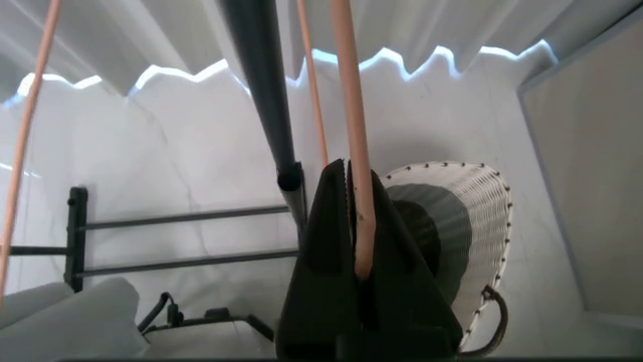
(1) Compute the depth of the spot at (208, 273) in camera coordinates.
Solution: 101.2 cm
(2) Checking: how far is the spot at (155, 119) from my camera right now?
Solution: 110.9 cm
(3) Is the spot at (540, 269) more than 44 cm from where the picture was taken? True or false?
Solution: true
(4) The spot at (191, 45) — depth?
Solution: 99.4 cm
